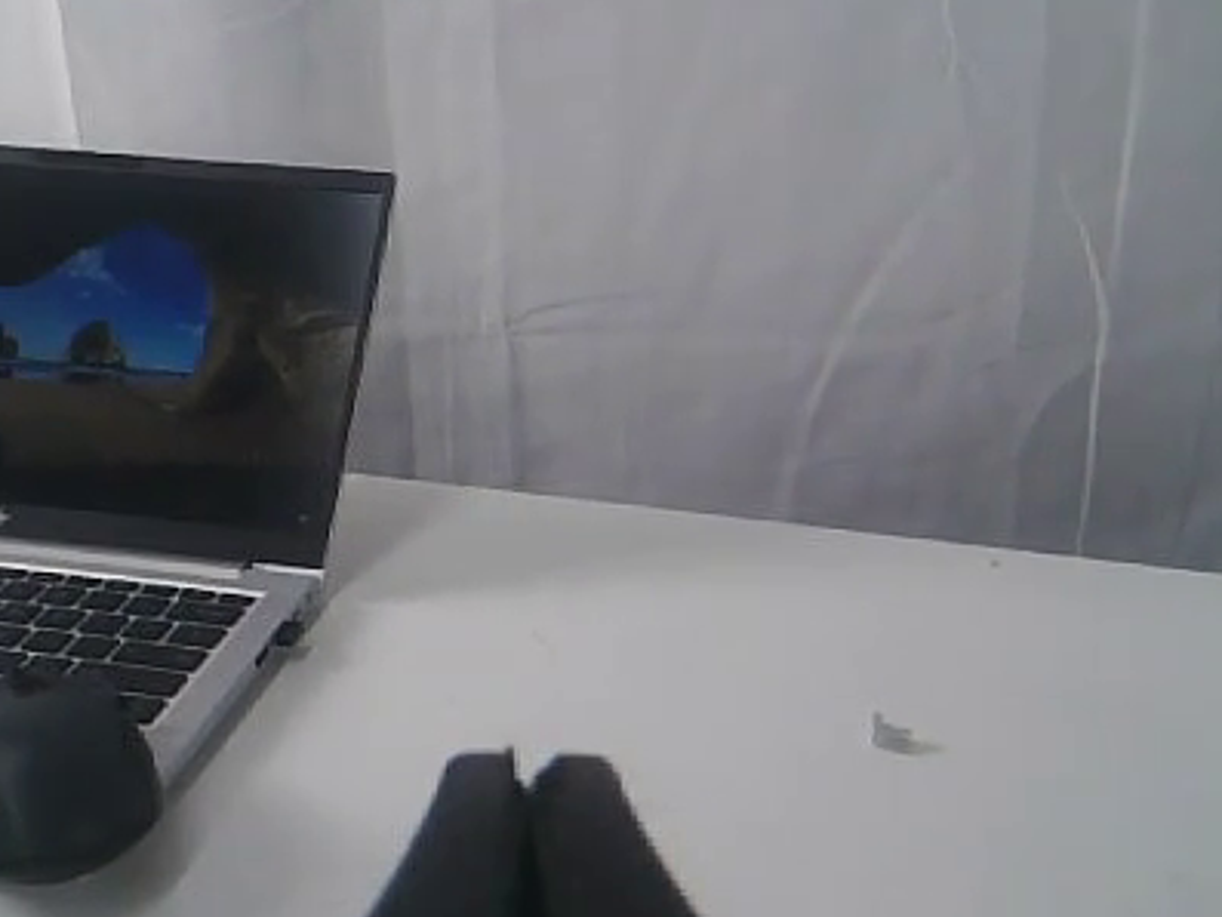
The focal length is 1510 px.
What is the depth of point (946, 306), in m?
0.790
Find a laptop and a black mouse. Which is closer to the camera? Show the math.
Laptop: pixel (38, 420), depth ~ 69.0 cm
Black mouse: pixel (44, 780), depth ~ 45.5 cm
Compare the depths: 45.5 < 69.0
Closer: black mouse
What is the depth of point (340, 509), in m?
0.761
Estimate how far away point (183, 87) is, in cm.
84.8
